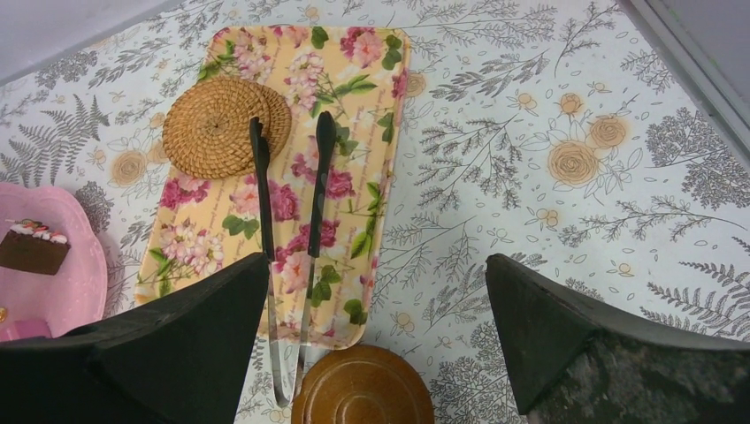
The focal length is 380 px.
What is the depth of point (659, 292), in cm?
28.3
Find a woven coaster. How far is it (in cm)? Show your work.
Location: (207, 124)
Opposite edges: (199, 178), (230, 77)
Span in pixels = √((230 − 199)² + (178 − 77)²) = 106 px
Physical span ≈ 10.4 cm
Distance = focal length × physical span ÷ span in pixels = 380 × 10.4 ÷ 106 = 37.3 cm
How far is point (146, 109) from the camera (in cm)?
40.8
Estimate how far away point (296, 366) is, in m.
0.31
